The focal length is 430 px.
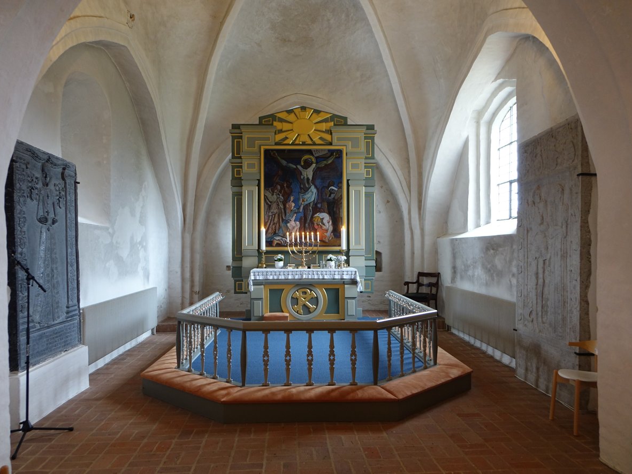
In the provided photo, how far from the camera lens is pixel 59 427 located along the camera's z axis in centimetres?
395

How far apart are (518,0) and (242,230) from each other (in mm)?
6804

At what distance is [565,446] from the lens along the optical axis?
11.9 ft

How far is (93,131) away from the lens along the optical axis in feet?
23.3

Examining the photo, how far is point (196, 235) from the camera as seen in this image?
1074cm

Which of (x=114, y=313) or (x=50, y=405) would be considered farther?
(x=114, y=313)

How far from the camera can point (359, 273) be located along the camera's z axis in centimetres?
978

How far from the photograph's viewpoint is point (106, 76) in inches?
279

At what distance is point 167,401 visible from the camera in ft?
15.4

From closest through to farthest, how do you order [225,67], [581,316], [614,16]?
[614,16], [581,316], [225,67]

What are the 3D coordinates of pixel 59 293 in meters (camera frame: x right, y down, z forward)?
(-2.91, 0.65, 4.88)

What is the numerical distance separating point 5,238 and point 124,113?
18.2ft

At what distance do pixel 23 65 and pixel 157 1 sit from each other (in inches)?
219

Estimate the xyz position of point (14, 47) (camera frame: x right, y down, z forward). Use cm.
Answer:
(-209, -131, 299)

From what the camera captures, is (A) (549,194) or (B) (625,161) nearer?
(B) (625,161)

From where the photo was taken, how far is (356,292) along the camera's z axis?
8898 millimetres

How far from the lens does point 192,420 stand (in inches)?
165

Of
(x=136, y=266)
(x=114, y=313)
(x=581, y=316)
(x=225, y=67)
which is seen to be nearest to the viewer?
(x=581, y=316)

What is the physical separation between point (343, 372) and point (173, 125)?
663 centimetres

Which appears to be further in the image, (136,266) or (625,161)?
(136,266)

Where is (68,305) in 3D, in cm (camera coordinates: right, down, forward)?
(-290, 80, 506)

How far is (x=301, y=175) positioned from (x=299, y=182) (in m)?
0.16

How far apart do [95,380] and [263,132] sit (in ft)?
20.5
